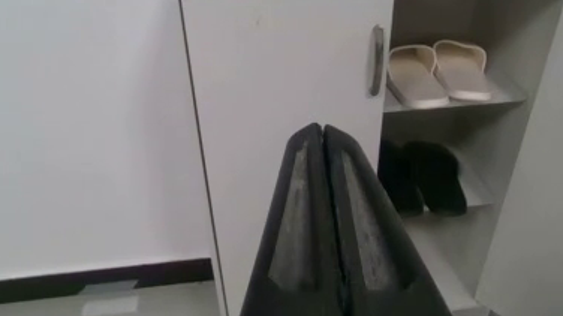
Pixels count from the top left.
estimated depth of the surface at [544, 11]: 619 millimeters.
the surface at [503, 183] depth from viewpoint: 738 millimeters.
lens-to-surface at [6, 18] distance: 709 millimeters.
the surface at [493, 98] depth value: 668 millimeters.
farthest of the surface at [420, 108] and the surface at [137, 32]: The surface at [137, 32].
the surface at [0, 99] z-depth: 776 millimeters.
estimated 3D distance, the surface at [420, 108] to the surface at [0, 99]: 643 millimeters.
